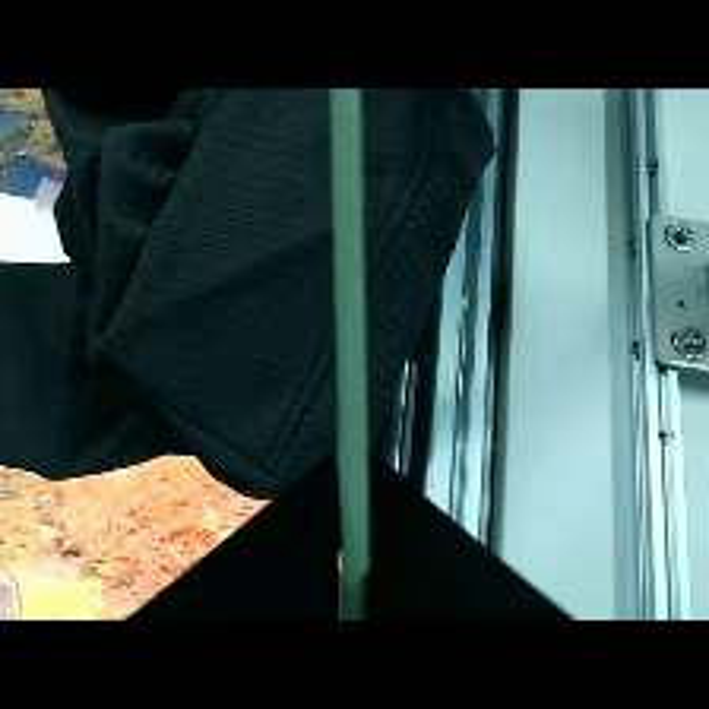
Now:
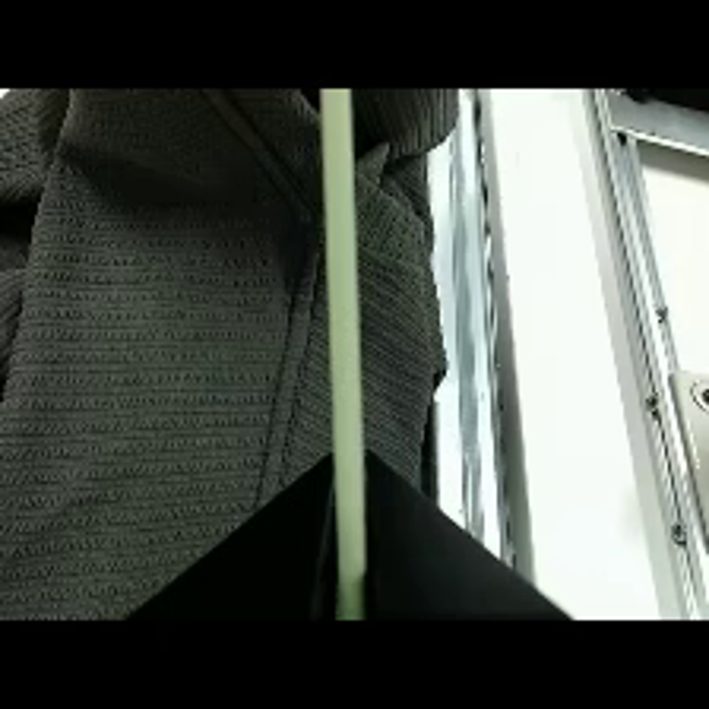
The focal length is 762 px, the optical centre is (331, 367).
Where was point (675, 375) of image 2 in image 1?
[653, 218]
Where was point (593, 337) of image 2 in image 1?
[585, 190]
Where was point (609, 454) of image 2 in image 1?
[584, 286]
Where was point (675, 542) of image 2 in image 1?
[631, 355]
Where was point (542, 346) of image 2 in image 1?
[538, 198]
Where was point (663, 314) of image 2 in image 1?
[651, 169]
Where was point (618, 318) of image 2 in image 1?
[611, 173]
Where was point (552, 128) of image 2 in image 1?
out of view
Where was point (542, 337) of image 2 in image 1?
[539, 190]
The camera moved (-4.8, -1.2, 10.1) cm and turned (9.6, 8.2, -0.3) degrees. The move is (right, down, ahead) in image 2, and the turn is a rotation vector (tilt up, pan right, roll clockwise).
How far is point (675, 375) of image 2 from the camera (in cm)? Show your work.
Match in image 1: (653, 218)
Lens distortion: small
Without the rotation = (653, 218) rotated by (-9.6, -8.2, 0.3) degrees = (527, 353)
Shift in x = 527 − 675 = -148 px
Pixels from centre = 527 − 331 = 196 px
Depth = (focal length × move right − pixels from centre × move ahead) ÷ shift = (762 × (-4.8) − 196 × 10.1) ÷ (-148) = (-3657.6 − 1979.6) ÷ (-148) = -5637.2 ÷ (-148) = 38.1 cm
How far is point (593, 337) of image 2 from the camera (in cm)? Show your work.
Match in image 1: (585, 190)
Lens distortion: small
Without the rotation = (585, 190) rotated by (-9.6, -8.2, 0.3) degrees = (464, 326)
Shift in x = 464 − 593 = -129 px
Pixels from centre = 464 − 331 = 133 px
Depth = (focal length × move right − pixels from centre × move ahead) ÷ shift = (762 × (-4.8) − 133 × 10.1) ÷ (-129) = (-3657.6 − 1343.3) ÷ (-129) = -5000.9 ÷ (-129) = 38.8 cm
